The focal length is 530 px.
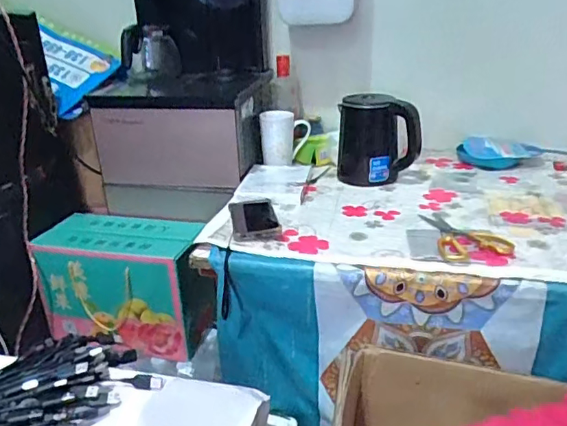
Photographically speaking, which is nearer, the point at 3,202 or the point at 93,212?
the point at 3,202

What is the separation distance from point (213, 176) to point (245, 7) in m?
0.365

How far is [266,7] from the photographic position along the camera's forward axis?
113.7 centimetres

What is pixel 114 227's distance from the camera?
110.4 cm

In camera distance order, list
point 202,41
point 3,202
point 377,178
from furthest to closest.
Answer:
point 202,41 > point 377,178 > point 3,202

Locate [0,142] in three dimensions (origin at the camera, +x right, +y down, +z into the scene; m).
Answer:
(-0.500, -0.124, 0.937)

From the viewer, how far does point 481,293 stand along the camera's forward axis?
2.455 feet

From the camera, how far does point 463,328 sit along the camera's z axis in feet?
2.552

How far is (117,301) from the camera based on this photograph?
41.45 inches

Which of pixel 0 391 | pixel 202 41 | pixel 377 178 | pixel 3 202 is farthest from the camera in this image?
pixel 202 41

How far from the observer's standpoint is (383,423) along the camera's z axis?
0.828 metres

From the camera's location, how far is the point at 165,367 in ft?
3.522

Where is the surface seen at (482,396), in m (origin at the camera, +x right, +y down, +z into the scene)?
(0.297, 0.273, 0.792)

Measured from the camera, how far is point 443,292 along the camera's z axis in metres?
0.760

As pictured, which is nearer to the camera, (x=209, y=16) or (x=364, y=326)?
(x=364, y=326)

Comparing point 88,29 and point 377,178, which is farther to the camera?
point 88,29

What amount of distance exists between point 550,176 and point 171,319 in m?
0.835

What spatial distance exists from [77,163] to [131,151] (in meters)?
0.158

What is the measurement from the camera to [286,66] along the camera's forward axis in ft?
3.862

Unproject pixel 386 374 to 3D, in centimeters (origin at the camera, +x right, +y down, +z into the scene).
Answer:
(15.6, 24.4, 80.5)

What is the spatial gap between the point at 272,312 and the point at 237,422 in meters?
0.312

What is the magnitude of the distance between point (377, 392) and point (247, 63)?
0.759m

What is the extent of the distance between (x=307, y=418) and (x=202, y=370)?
10.50 inches
